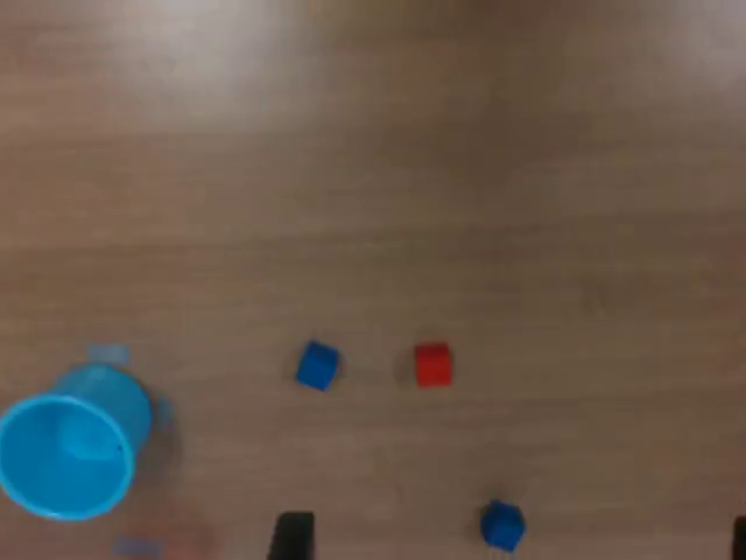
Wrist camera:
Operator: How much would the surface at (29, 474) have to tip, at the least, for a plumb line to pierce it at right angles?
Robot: 89 deg.
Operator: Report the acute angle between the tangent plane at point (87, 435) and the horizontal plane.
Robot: 6 deg.
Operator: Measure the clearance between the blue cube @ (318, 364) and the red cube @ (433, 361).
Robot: 5.8 cm.
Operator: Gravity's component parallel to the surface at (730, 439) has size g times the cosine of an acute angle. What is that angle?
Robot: 90 deg.
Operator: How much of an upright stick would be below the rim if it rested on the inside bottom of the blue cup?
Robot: 6.9 cm.
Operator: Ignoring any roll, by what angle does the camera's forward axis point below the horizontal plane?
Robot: 74 deg.
